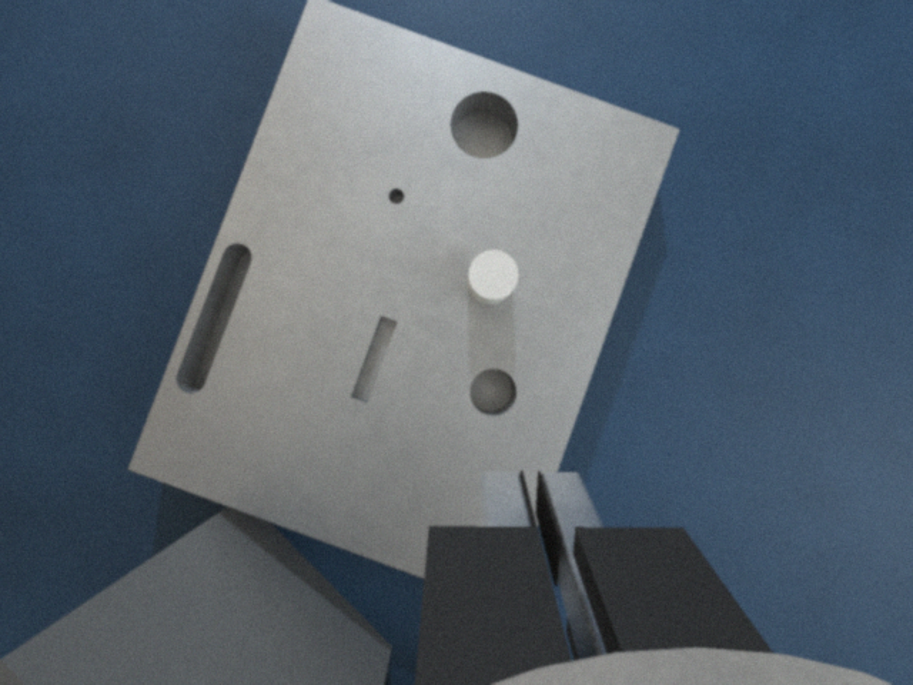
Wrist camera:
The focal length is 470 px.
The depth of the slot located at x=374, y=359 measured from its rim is 6 mm.
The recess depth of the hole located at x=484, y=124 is 18 mm.
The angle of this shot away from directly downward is 2 deg.
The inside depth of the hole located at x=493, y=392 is 17 mm.
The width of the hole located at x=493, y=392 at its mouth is 20 mm.
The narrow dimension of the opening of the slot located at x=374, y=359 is 7 mm.
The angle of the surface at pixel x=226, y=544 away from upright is 0 deg.
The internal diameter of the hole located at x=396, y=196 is 7 mm.
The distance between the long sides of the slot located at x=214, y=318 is 12 mm.
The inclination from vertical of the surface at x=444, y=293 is 90 deg.
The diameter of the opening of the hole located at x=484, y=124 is 29 mm.
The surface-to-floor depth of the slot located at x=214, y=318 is 16 mm.
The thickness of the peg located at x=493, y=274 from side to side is 19 mm.
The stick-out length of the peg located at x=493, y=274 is 18 mm.
